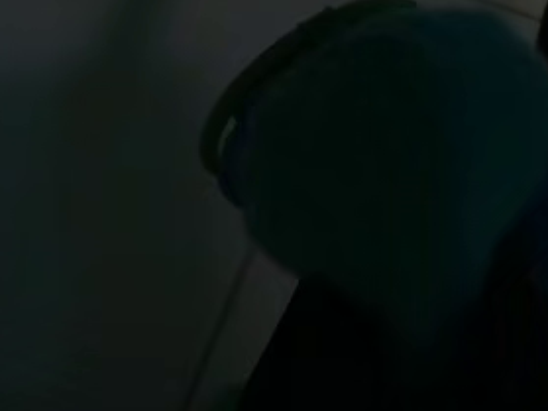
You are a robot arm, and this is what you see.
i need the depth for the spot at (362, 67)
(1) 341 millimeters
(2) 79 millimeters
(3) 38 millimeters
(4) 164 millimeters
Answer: (2) 79 millimeters
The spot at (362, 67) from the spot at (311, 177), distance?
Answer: 12 millimeters
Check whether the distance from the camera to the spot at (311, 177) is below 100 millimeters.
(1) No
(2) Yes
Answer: (2) Yes
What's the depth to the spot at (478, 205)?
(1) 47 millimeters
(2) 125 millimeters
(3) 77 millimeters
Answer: (3) 77 millimeters
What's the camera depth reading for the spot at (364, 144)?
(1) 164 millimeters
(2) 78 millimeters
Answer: (2) 78 millimeters
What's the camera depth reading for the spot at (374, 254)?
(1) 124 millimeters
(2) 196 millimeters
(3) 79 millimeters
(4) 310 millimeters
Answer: (3) 79 millimeters
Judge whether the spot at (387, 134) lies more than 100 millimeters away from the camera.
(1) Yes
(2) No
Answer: (2) No
